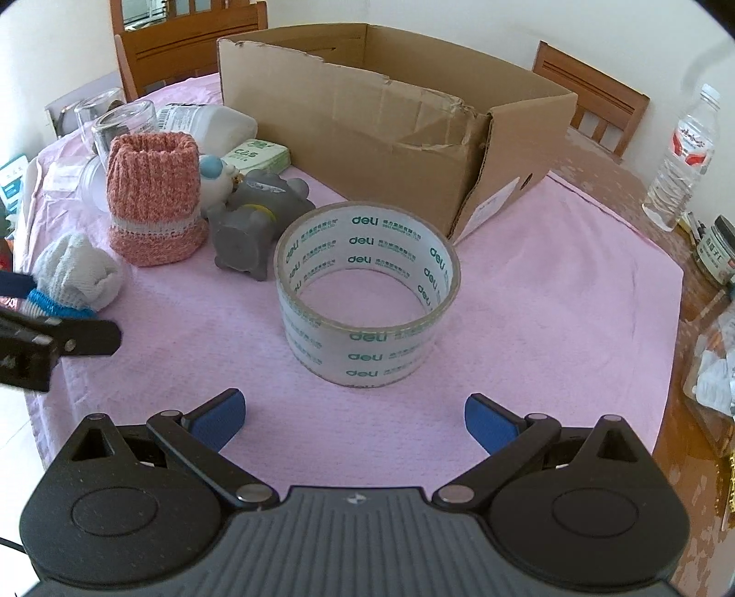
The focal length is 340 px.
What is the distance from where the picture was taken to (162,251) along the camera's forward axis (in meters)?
0.186

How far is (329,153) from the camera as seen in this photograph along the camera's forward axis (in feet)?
0.729

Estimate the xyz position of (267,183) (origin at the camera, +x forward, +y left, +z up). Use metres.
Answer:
(0.186, 0.052, 0.078)

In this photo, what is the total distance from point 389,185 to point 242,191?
8.9cm

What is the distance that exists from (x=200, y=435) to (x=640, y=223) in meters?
0.468

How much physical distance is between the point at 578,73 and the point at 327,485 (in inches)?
45.97

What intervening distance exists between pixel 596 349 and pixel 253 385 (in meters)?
0.206

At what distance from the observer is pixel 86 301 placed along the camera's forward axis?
5.90 inches

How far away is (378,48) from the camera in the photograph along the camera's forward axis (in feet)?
1.116

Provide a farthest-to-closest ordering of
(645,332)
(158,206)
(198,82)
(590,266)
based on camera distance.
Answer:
(198,82) > (590,266) > (645,332) > (158,206)

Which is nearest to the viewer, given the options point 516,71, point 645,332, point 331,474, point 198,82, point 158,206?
point 331,474

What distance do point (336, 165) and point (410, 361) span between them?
5.98 inches

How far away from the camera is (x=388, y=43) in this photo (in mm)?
325

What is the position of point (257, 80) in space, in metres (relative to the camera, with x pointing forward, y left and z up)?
(0.225, 0.081, 0.195)

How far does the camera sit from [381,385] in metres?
0.159

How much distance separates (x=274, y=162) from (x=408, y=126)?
0.427 ft

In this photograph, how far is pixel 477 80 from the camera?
285 millimetres

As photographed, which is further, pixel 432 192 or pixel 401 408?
pixel 432 192

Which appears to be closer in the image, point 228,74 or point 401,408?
point 401,408

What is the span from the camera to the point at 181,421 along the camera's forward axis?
89 millimetres

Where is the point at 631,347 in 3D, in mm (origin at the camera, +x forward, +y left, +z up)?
(184, -197, -22)

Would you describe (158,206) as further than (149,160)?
Yes

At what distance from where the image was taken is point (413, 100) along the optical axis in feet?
0.480
